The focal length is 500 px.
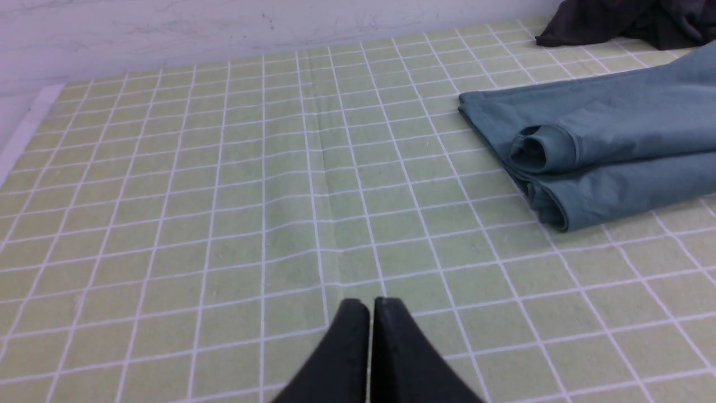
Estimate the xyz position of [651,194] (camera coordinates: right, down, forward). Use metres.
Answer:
(0.235, -0.011, 0.410)

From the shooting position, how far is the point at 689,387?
309 millimetres

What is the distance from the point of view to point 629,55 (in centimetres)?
64.3

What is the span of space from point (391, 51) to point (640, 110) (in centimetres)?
33.6

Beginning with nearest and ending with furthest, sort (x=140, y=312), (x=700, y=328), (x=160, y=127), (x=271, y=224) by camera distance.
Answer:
(x=700, y=328), (x=140, y=312), (x=271, y=224), (x=160, y=127)

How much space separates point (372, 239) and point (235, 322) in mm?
129

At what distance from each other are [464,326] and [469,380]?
1.65 inches

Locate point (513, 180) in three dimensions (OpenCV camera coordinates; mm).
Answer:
(143, -26, 472)

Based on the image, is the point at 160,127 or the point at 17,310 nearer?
the point at 17,310

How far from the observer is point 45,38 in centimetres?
68.1

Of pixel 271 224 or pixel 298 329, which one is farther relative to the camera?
pixel 271 224

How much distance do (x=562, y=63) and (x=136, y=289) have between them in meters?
0.551

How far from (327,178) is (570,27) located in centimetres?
42.8

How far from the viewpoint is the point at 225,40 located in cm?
72.4

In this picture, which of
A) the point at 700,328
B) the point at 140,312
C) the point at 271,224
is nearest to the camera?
the point at 700,328

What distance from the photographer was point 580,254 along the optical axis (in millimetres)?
396

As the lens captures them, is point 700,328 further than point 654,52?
No

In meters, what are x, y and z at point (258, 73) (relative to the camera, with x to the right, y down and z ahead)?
(-0.137, -0.181, 0.680)

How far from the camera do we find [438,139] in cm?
53.2

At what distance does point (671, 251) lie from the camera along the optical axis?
0.393 meters

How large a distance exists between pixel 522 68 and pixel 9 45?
67.6 cm

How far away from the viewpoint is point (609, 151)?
0.425 metres

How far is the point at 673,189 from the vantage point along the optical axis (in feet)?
1.350
